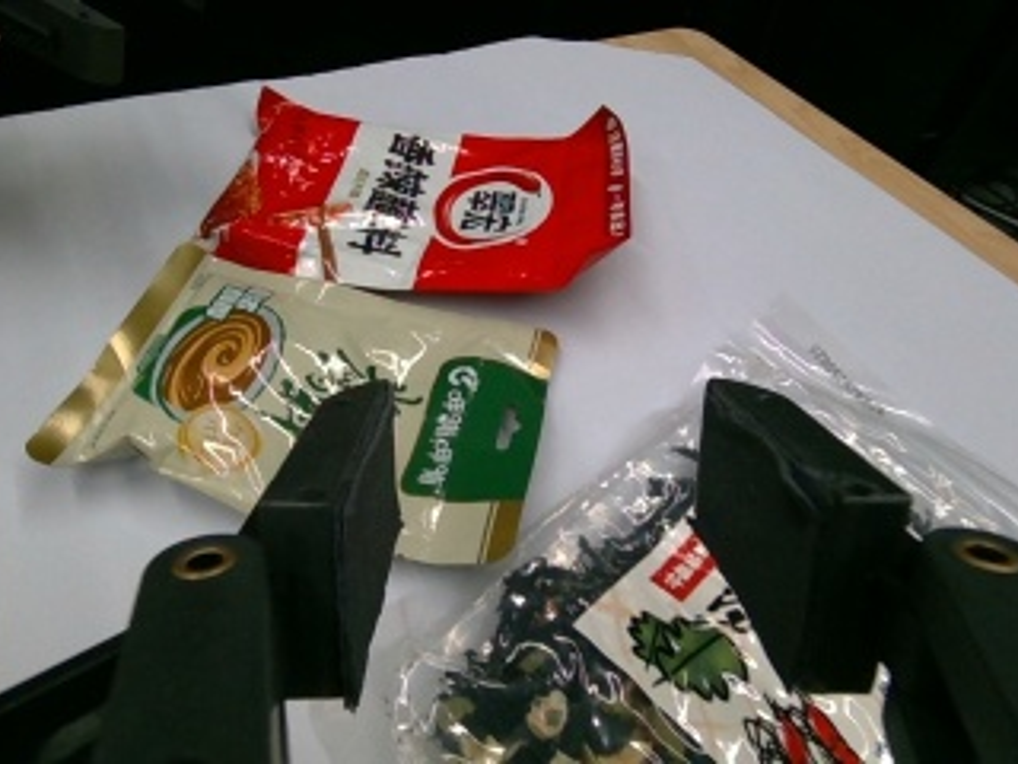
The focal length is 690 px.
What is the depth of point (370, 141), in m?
0.396
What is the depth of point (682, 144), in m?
0.452
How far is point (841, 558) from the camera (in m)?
0.069
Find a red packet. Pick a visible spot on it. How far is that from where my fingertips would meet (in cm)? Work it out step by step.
Where the fingertips would meet: pixel (543, 422), depth ≈ 11.2 cm
Red packet: pixel (364, 205), depth ≈ 35.9 cm
Ahead = object depth - fingertip depth = 35.9 - 11.2 = 24.7 cm
Right of the fingertips ≈ -7.4 cm
Down from the fingertips ≈ -9.8 cm
Straight-line distance = sqrt(ahead^2 + right^2 + down^2) = sqrt(24.7^2 + (-7.4)^2 + (-9.8)^2) = 27.6 cm
